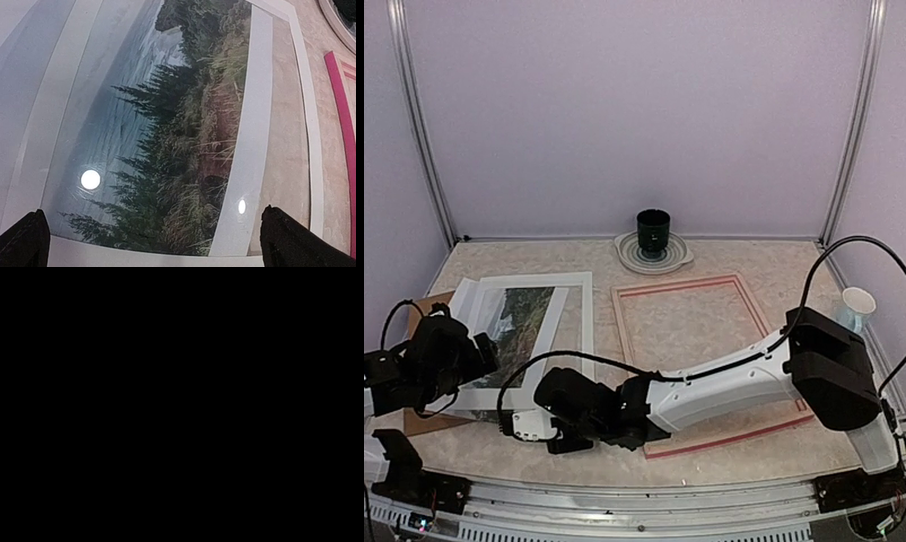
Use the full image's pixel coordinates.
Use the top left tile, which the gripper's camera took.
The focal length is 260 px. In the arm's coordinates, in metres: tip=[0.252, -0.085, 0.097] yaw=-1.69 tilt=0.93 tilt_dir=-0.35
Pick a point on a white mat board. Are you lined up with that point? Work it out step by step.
White mat board: at (255, 91)
Where the gripper would land if lowered straight down: (117, 221)
Offset right in the image: about 0.139 m
Offset up in the image: about 0.118 m
Image right, in the arm's axes = (cos(yaw), sin(yaw)) = (cos(-1.69), sin(-1.69)) = (-0.119, -0.993)
Image up, in the arm's axes = (-sin(yaw), cos(yaw)) = (0.993, -0.119)
Move = offset right * image right + offset up * image up = 0.139 * (-0.119, -0.993) + 0.118 * (0.993, -0.119) = (0.101, -0.152) m
Goal = tip + move = (0.252, -0.085) + (0.101, -0.152) = (0.353, -0.237) m
Length of the move = sqrt(0.101^2 + (-0.152)^2) = 0.182 m
Lined up (within 0.02 m)? 0.182 >= 0.02, so no
